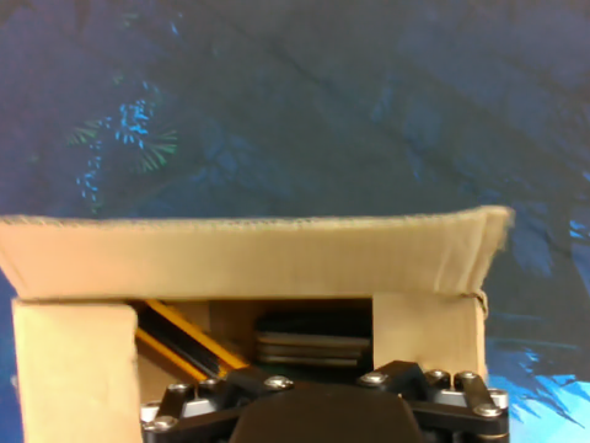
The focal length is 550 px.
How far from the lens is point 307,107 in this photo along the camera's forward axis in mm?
388

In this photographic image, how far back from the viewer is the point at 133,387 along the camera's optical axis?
10.04 inches

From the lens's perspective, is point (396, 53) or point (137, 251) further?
point (396, 53)

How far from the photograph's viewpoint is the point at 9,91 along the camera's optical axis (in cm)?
40.3

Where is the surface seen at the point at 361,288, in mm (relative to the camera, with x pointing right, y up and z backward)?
(27, -27, -220)

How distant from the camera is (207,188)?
39.4 centimetres

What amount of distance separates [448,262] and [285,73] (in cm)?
22.4

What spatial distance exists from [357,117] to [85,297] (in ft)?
0.735

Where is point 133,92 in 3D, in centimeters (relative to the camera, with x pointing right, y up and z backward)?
(-11.2, 8.9, -39.6)

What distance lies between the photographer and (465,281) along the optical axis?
21.4cm

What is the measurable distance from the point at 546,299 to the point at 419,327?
194mm

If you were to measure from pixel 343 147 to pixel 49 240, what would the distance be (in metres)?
0.223

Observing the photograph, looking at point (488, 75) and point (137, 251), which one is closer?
point (137, 251)

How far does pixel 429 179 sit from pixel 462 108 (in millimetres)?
53

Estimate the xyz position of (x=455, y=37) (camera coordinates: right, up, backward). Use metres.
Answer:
(0.110, 0.127, -0.380)

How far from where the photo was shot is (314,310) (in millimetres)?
374

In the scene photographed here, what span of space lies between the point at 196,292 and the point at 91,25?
258 mm

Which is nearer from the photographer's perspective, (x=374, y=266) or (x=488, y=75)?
(x=374, y=266)

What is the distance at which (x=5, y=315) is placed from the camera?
0.405 m

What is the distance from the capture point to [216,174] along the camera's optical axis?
1.291 ft

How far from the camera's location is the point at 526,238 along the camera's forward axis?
1.243 ft
